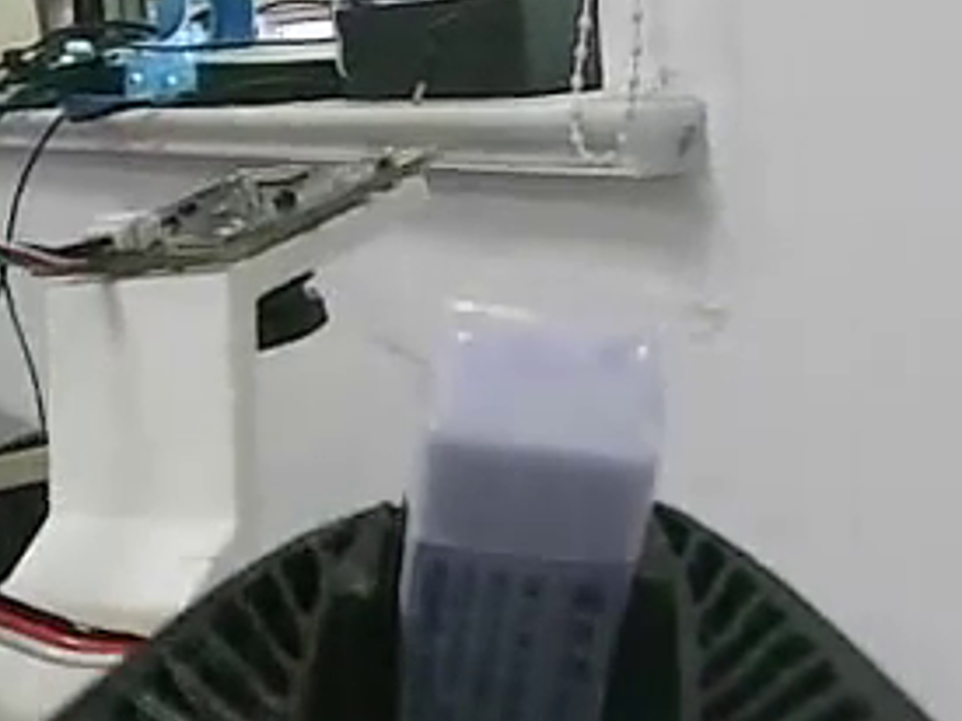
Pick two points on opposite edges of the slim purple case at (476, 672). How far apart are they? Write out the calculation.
True size ~ 1.6 cm
Edge pixels: (402, 659), (601, 695)
Apparent size = sqrt((601 - 402)**2 + (695 - 659)**2) = 202 px
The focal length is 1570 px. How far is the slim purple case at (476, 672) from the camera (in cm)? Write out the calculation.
Depth = focal length * true size / apparent size = 1570 * 1.6 / 202 = 12.4 cm
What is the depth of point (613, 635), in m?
0.120
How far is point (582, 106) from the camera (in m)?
0.756
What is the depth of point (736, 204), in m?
0.701
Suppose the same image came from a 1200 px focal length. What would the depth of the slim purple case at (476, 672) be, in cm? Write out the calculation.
Depth = focal length * true size / apparent size = 1200 * 1.6 / 202 = 9.5 cm
